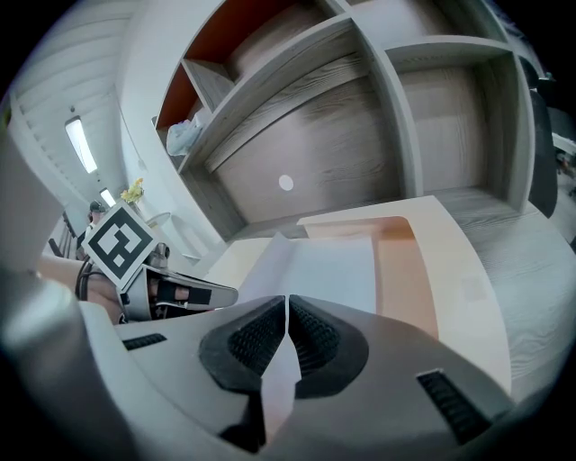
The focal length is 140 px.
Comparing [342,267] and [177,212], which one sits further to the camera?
[177,212]

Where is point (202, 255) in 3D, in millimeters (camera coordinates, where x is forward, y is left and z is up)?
(1398, 968, -296)

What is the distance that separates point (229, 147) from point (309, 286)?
1.521 ft

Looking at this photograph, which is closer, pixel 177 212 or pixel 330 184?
pixel 330 184

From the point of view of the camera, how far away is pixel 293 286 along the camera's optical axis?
203 mm

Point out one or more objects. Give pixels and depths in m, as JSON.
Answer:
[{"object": "orange-toned strip", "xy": [409, 269], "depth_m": 0.136}]

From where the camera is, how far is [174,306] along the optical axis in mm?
116

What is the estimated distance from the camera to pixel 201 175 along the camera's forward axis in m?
0.47

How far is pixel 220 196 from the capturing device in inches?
21.34

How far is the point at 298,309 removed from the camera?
88 mm

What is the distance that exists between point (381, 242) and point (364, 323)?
17.9 centimetres

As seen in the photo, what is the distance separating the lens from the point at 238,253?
0.39m

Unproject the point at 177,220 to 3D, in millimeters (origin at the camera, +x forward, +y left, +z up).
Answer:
(1144, 1099, 94)

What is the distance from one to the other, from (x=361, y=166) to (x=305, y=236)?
0.708 ft

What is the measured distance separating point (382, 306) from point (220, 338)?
16.8 cm

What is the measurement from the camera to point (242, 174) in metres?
0.45

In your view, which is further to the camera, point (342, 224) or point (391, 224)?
point (342, 224)

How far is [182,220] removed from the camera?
1.08 metres
